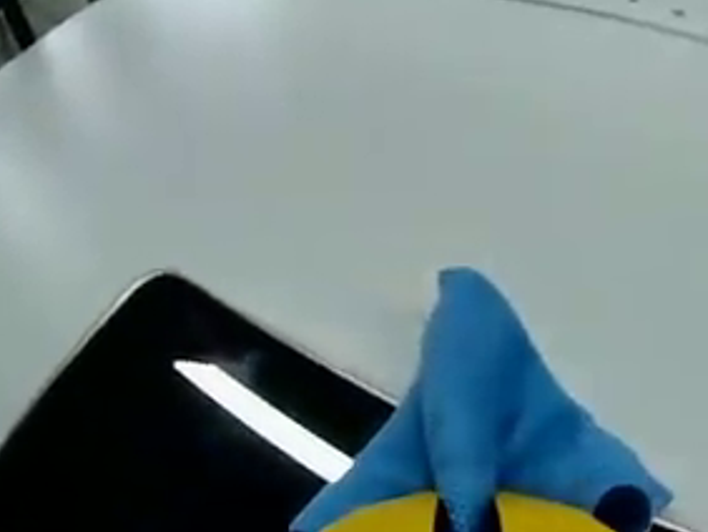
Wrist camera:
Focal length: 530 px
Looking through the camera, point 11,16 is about 73.7 centimeters away.
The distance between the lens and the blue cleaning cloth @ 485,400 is 11.3 centimeters.
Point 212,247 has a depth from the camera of 21.9 centimeters.
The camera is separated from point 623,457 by 10.5 centimeters.
